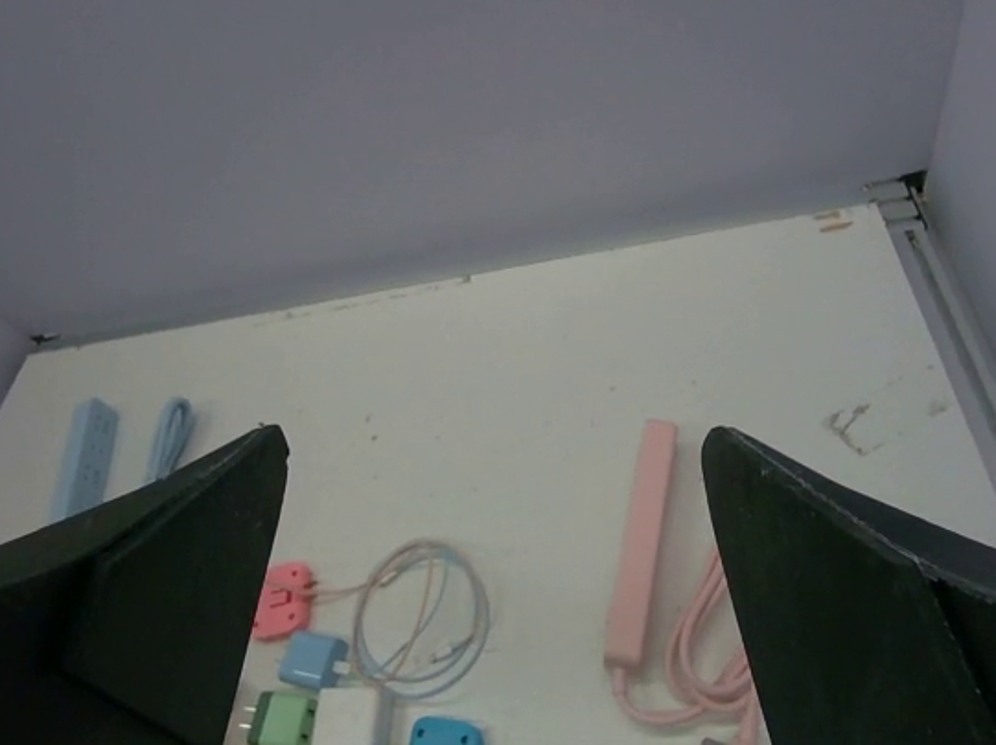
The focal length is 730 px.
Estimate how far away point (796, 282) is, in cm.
70.9
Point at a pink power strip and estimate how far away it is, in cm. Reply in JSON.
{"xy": [626, 624], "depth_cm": 52.6}
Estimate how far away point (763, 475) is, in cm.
11.4
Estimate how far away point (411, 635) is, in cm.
60.9
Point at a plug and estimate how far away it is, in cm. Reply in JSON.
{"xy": [284, 716], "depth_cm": 57.1}
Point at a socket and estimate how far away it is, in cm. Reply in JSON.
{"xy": [83, 479], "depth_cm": 78.8}
